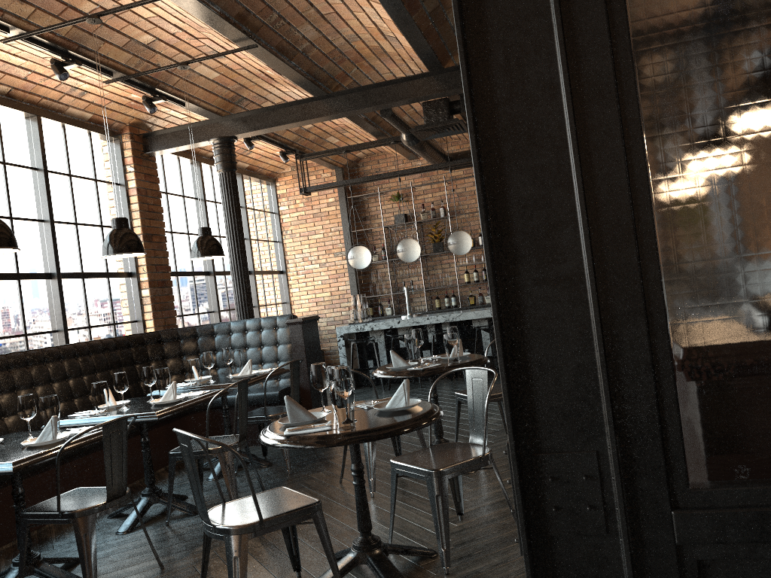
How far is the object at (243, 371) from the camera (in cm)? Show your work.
Edge pixels: (231, 377), (251, 359)
Real size ≈ 22.8 cm
Size in the image = √((251 - 231)² + (377 - 359)²) = 27 px
Focal length ≈ 670 px
Depth = focal length · real size / size in the image = 670 · 22.8 / 27 = 565.8 cm
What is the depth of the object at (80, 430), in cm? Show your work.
Edge pixels: (60, 432), (99, 428)
Real size ≈ 21.9 cm
Size in the image = √((99 - 60)² + (432 - 428)²) = 39 px
Depth = focal length · real size / size in the image = 670 · 21.9 / 39 = 376.2 cm
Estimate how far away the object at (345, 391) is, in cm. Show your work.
Edge pixels: (343, 366), (344, 423)
Real size ≈ 25.6 cm
Size in the image = √((344 - 343)² + (423 - 366)²) = 57 px
Depth = focal length · real size / size in the image = 670 · 25.6 / 57 = 300.9 cm
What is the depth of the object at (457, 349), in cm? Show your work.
Edge pixels: (447, 355), (462, 345)
Real size ≈ 13.9 cm
Size in the image = √((462 - 447)² + (355 - 345)²) = 18 px
Depth = focal length · real size / size in the image = 670 · 13.9 / 18 = 517.4 cm
